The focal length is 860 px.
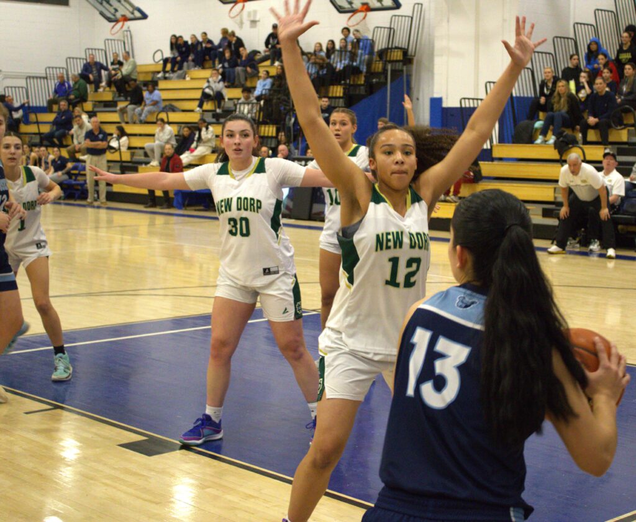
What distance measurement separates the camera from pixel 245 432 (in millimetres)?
4898

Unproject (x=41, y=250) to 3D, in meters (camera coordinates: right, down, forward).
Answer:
(-1.95, -0.08, 6.10)

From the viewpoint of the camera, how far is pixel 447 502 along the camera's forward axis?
183 cm

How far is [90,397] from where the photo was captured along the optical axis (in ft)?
18.4

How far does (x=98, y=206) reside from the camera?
21016 mm

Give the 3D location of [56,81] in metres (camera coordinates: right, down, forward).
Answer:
(-8.86, -6.09, 29.25)

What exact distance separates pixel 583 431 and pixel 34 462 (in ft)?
11.0

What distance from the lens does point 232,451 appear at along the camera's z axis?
15.1 ft

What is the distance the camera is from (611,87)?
1636 cm

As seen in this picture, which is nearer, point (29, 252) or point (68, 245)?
point (29, 252)

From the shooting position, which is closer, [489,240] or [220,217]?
[489,240]

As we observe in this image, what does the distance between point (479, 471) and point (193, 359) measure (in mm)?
4931

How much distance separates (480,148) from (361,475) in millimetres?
1719

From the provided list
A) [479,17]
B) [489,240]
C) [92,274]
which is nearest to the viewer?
[489,240]

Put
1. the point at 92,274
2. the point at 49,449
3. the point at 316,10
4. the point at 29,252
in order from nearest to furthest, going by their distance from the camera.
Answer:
the point at 49,449
the point at 29,252
the point at 92,274
the point at 316,10

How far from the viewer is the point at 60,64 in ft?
96.5

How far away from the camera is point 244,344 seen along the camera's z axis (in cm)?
713

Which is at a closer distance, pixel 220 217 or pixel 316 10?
pixel 220 217

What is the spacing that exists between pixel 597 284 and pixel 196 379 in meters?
5.66

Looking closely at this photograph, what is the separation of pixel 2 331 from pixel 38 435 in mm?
847

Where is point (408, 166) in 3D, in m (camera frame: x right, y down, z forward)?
(0.35, -0.37, 3.34)

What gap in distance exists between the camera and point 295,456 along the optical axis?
14.8ft

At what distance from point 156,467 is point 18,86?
26.5 meters
